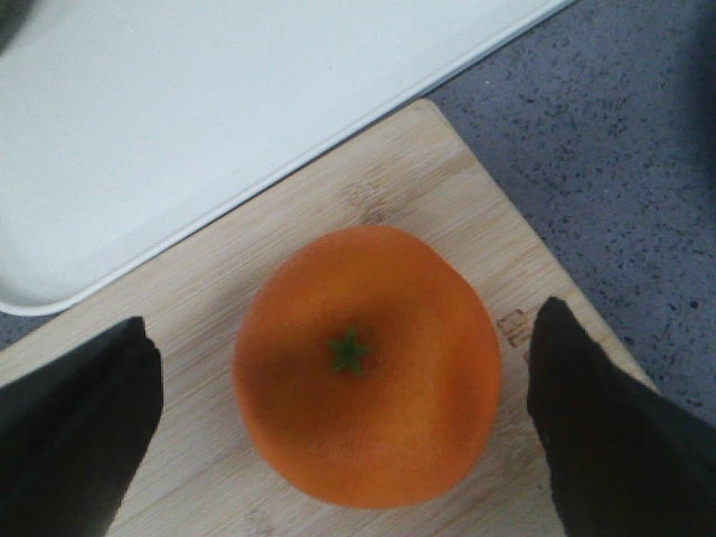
I need to know which is nearer the camera, the point at (12, 204) or the point at (609, 337). -> the point at (609, 337)
I need to know which is nearer the camera, the point at (580, 393) or the point at (191, 371). -> the point at (580, 393)
I need to know which is nearer the camera, the point at (131, 97) or the point at (97, 502). -> the point at (97, 502)
the depth at the point at (132, 416)? Round it. -> 0.09 m
